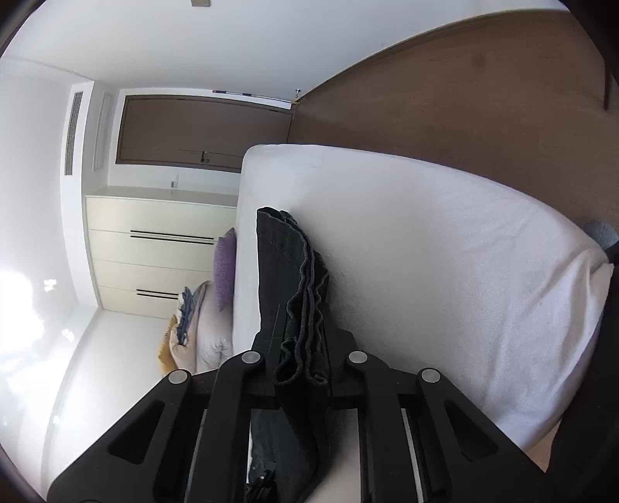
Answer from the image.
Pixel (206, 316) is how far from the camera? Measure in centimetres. 126.2 centimetres.
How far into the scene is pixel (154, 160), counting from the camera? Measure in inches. 83.3 inches.
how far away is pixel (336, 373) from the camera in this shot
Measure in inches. 3.1 inches.
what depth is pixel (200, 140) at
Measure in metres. 2.212 metres.
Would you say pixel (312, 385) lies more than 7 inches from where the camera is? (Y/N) N.
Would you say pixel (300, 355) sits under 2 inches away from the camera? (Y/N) N.
